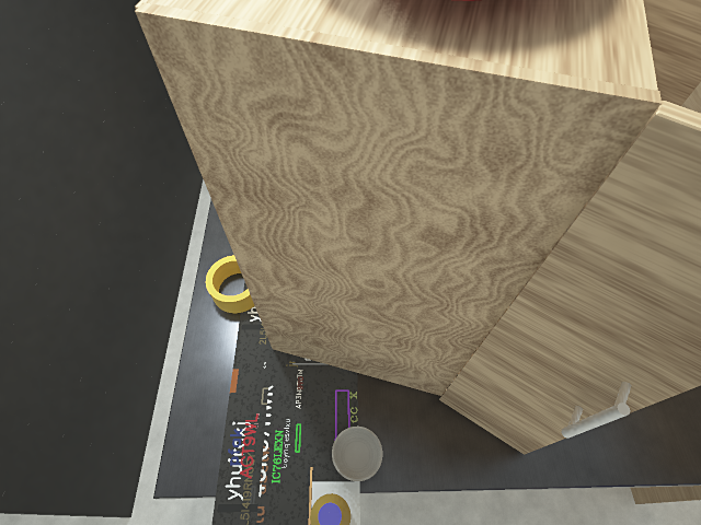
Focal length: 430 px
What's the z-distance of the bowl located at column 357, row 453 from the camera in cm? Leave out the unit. 68.0
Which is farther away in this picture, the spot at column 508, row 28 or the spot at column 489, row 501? spot at column 489, row 501
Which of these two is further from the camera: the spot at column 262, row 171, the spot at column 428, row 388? spot at column 428, row 388
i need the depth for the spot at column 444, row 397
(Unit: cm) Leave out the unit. 70.6
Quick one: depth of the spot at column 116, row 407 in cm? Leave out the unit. 110.3
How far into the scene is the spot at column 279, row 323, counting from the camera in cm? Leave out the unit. 65.3
